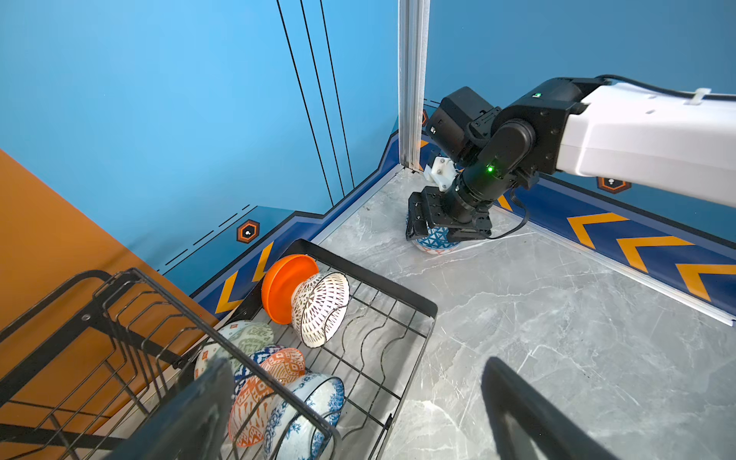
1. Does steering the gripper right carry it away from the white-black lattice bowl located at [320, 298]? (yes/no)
yes
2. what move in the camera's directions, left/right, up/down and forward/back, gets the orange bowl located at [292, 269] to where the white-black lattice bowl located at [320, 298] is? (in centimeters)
5.1 cm to the right; 3.8 cm down; 2.8 cm back
